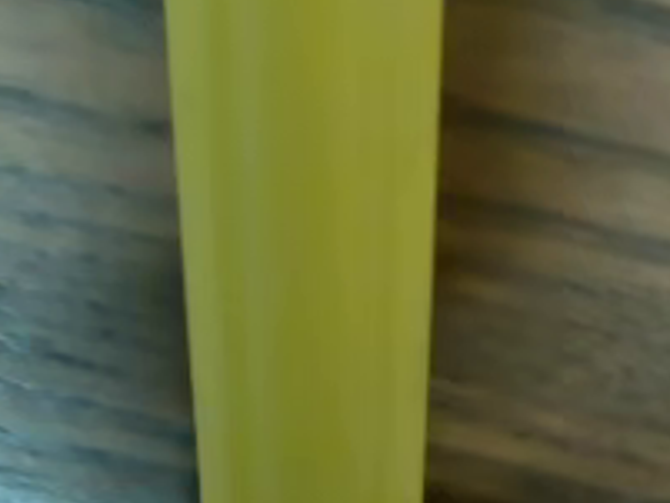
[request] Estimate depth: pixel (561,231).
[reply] 84 mm
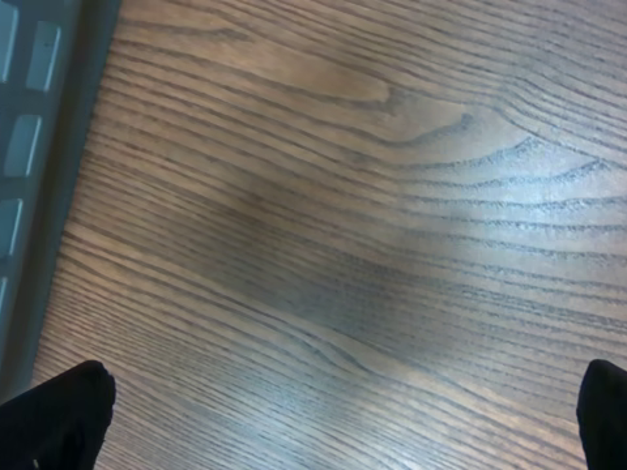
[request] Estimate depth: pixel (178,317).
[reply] 235 mm
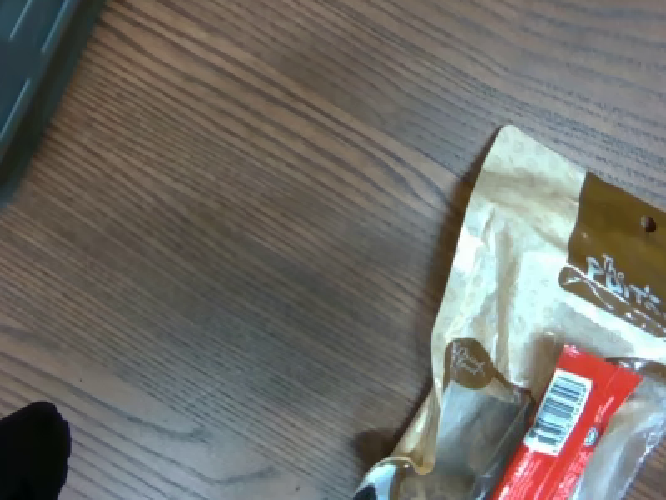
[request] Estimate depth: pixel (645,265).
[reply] 221 mm
